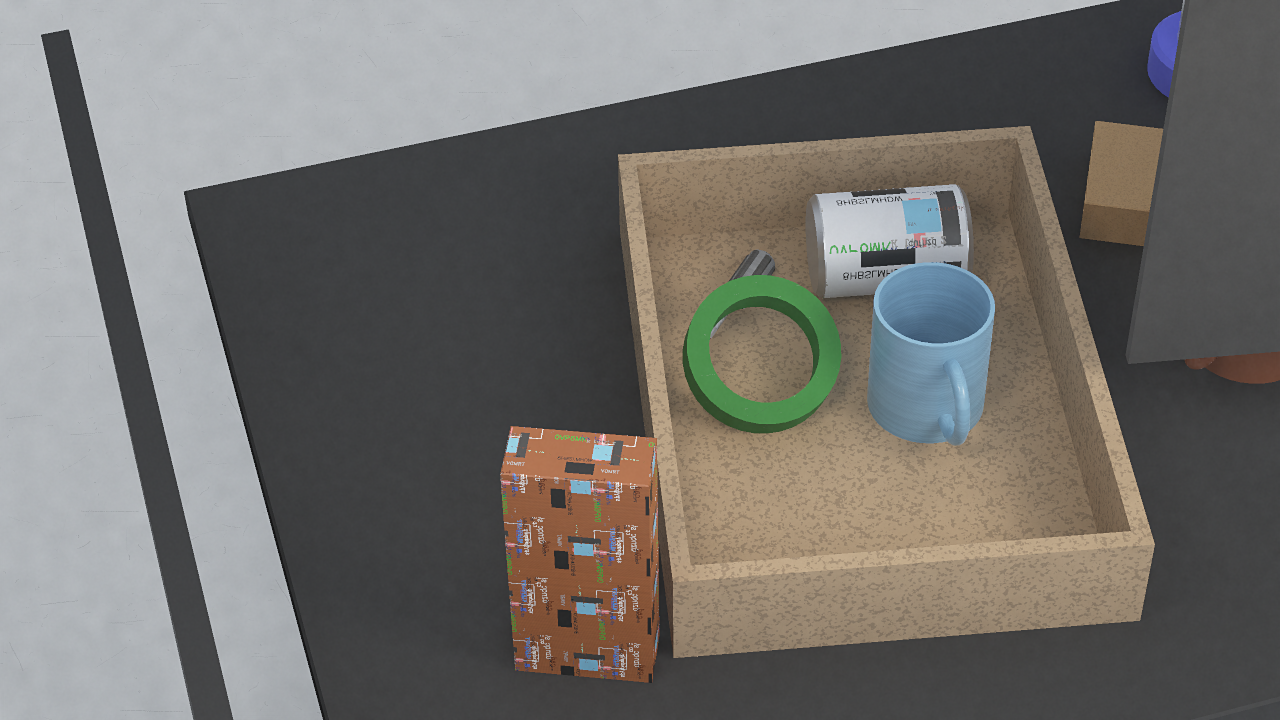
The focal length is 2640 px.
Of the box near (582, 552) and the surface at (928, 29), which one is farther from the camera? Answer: the surface at (928, 29)
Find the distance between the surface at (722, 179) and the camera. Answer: 1.91 meters
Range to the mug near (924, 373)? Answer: 1.75 meters
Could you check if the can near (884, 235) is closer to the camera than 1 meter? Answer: no
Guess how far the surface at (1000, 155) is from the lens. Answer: 1.92 meters
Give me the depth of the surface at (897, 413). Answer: 1.79 meters
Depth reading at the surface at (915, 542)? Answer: 1.73 meters
